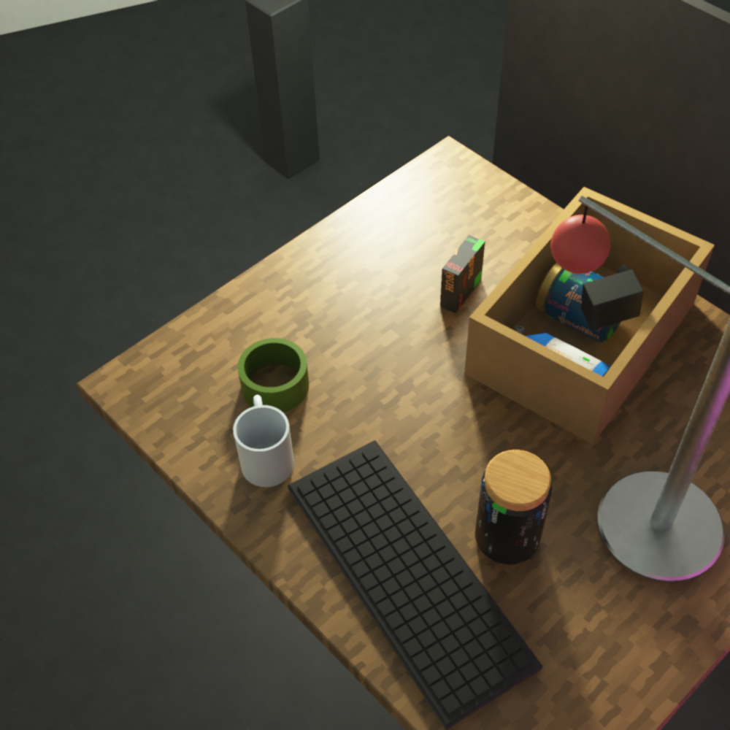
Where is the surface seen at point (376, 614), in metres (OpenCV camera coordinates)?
(0.013, 0.288, 1.192)

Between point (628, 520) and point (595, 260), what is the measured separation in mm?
406

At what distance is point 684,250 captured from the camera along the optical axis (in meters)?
1.417

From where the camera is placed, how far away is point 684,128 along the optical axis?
5.008ft

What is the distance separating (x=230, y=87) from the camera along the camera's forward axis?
311.0 cm

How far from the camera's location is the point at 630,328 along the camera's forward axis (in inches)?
57.52

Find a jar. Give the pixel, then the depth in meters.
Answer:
(512,506), 1.137 meters

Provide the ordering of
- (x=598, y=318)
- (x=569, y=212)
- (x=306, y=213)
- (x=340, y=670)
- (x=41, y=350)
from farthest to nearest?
(x=306, y=213), (x=41, y=350), (x=340, y=670), (x=569, y=212), (x=598, y=318)

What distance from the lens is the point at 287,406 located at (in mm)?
1381

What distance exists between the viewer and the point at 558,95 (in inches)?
66.26

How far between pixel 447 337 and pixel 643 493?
1.155 feet

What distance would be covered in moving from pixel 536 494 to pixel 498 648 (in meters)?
0.182

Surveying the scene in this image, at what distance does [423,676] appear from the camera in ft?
3.759

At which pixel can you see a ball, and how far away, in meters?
(580, 244), 0.987 meters

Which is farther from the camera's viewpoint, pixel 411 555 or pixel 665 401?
pixel 665 401

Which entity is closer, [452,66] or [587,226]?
[587,226]

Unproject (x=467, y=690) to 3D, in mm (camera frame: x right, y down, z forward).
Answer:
(113, 358, 1131)

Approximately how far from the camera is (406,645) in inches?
45.86

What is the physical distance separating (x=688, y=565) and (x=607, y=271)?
0.486 metres
